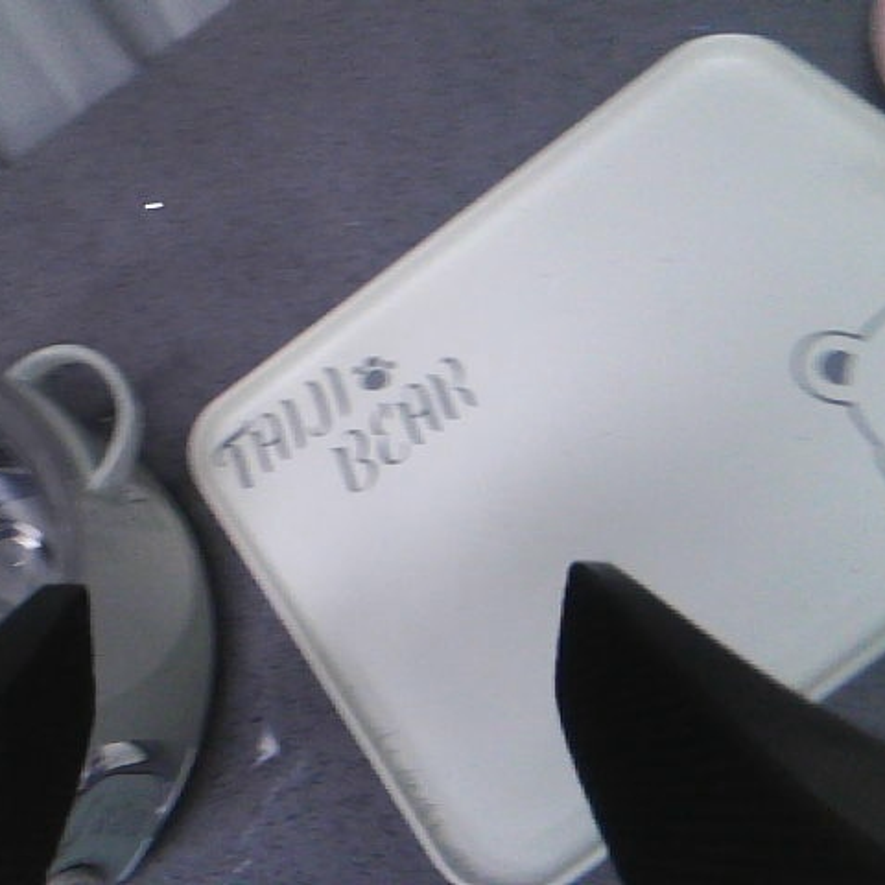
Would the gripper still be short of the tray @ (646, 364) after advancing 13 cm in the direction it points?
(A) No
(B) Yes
B
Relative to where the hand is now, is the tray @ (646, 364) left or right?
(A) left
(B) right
B
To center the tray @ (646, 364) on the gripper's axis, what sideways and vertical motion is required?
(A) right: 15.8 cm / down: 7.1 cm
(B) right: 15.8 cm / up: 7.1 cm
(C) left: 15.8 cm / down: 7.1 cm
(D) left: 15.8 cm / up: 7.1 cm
A
